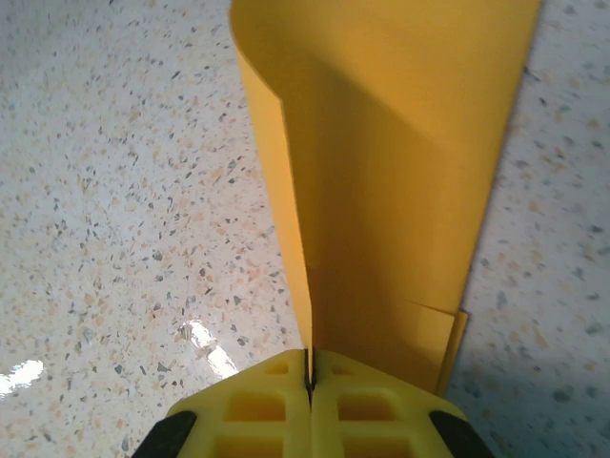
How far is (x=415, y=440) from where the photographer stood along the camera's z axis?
0.056 metres

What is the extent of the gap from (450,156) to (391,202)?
0.020 metres

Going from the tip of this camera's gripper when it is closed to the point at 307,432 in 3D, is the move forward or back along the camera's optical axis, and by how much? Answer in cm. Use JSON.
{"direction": "back", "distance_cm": 3.6}

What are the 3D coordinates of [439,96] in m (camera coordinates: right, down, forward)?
(0.039, -0.040, 0.108)

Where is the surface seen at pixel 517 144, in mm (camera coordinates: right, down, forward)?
(57, -24, 101)

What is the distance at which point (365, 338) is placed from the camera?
9.9cm

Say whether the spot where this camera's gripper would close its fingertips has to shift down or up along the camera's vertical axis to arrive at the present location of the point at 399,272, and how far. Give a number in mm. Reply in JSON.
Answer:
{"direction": "up", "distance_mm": 24}

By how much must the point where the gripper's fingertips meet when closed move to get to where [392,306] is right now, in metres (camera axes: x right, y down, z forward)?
(0.021, -0.015, 0.006)

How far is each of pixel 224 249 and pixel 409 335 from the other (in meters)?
0.064

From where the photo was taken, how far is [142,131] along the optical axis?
15.2 cm

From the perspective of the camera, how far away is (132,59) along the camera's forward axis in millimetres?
168

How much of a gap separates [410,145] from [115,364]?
12.0 cm

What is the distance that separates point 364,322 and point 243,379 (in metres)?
0.038

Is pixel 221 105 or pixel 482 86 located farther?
pixel 221 105

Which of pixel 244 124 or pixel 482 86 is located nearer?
pixel 482 86

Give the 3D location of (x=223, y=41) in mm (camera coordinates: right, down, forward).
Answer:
(-34, -77, 150)

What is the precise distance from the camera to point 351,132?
117 millimetres

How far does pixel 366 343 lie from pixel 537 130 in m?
0.074

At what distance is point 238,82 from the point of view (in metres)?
0.141

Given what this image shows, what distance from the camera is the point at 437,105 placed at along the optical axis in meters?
0.108

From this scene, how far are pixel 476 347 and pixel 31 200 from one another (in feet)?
0.608

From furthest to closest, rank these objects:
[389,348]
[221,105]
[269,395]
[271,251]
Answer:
[221,105] → [271,251] → [389,348] → [269,395]

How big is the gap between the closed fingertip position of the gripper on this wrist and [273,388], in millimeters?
24

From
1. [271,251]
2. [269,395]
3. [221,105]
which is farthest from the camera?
[221,105]

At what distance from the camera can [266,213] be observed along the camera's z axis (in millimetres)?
122

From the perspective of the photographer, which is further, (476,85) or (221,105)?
(221,105)

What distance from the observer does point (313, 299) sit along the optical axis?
0.344 ft
